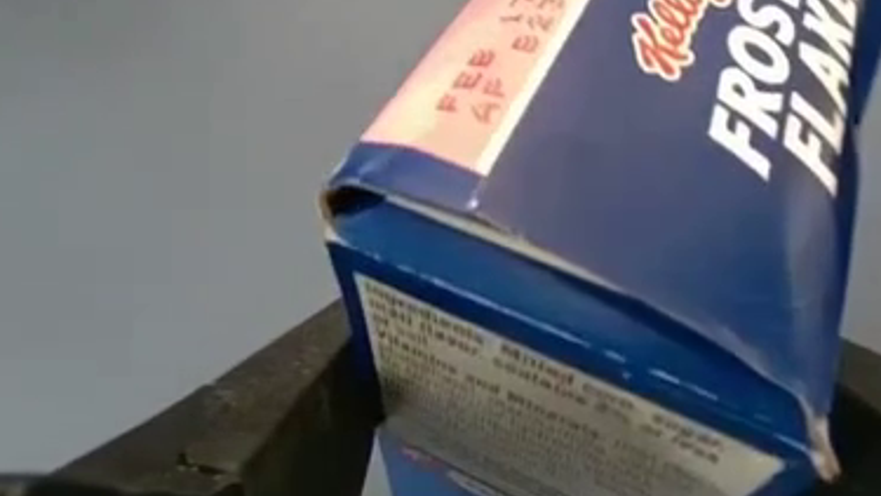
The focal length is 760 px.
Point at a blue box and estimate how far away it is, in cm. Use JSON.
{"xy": [637, 158], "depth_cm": 7.0}
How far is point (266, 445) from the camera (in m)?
0.06
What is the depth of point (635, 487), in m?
0.08
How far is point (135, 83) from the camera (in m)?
0.25
